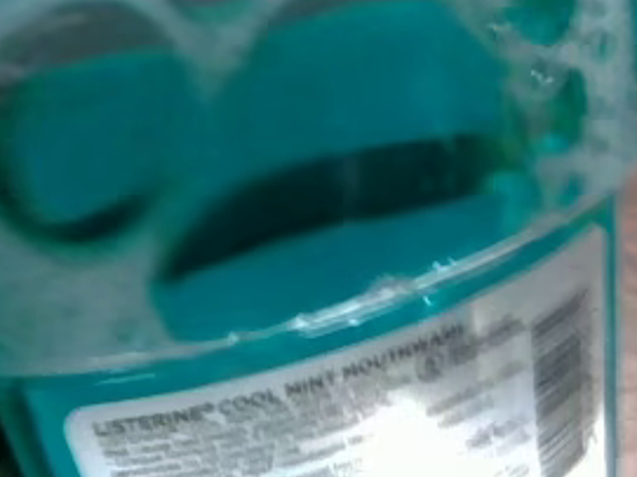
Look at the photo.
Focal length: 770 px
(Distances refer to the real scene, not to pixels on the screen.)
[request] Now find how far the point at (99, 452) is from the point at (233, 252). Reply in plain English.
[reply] A straight line from the point at (233, 252) to the point at (99, 452) would be 2.1cm long.
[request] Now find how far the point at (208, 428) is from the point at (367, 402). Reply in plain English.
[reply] A straight line from the point at (367, 402) to the point at (208, 428) would be 1.4cm long.
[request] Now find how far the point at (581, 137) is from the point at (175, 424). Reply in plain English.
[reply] A straight line from the point at (175, 424) to the point at (581, 137) would be 4.5cm long.
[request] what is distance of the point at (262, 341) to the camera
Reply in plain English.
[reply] Looking through the camera, the point at (262, 341) is about 6.5cm away.
